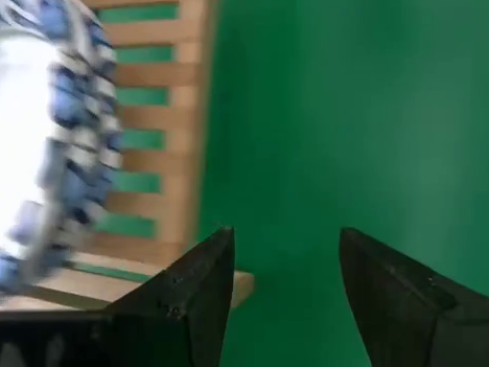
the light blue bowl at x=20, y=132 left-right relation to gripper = left
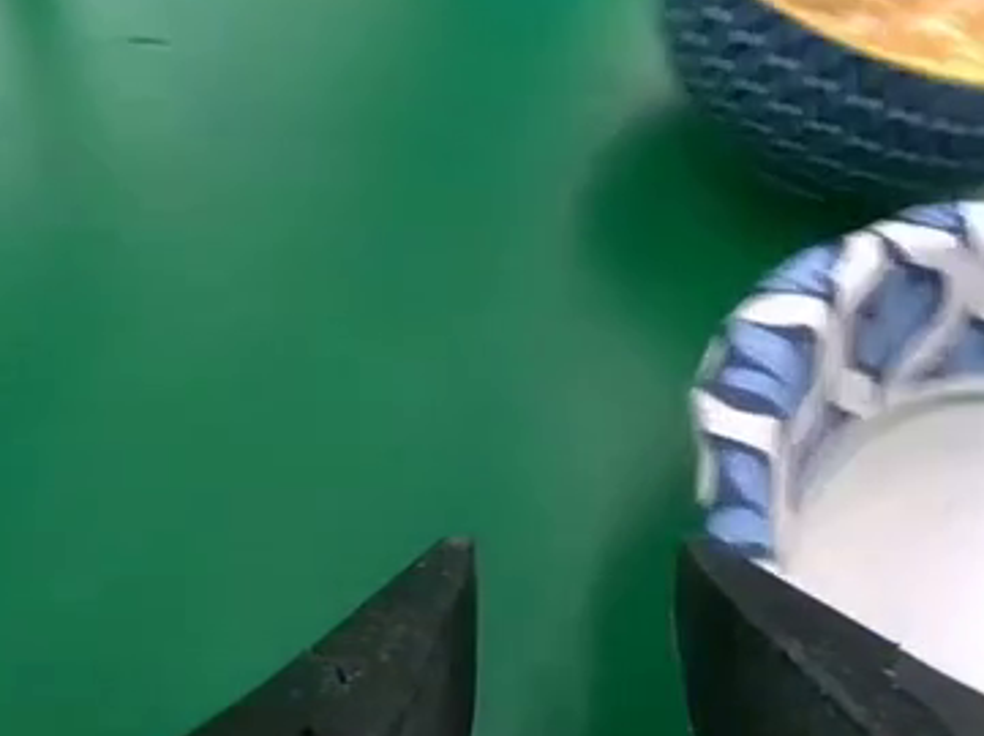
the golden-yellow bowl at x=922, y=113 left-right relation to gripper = right
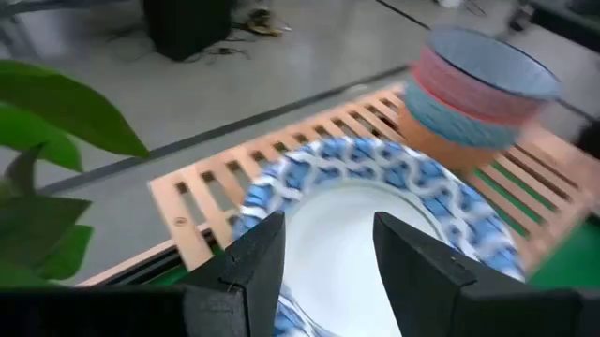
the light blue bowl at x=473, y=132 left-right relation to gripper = right
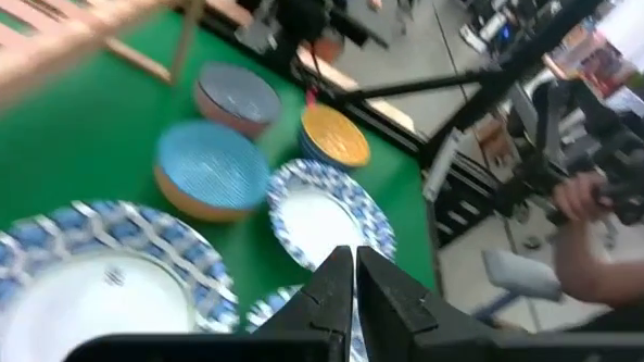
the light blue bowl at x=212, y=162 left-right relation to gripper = left
